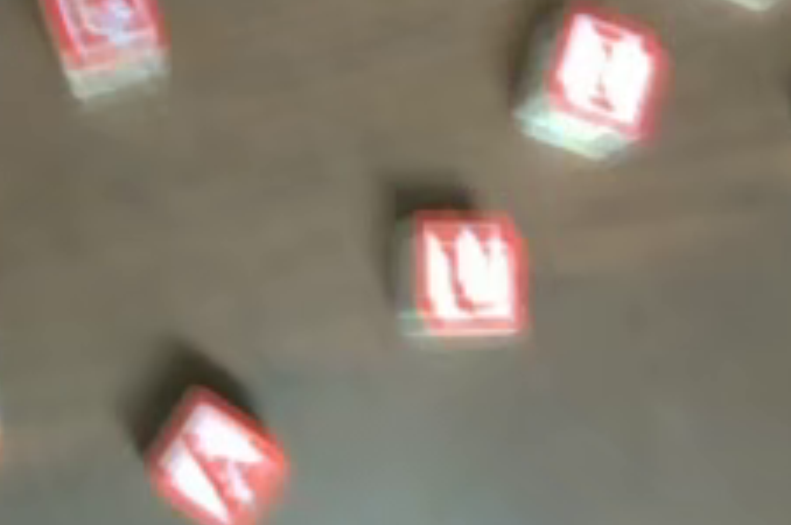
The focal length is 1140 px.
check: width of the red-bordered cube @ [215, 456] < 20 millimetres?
No.
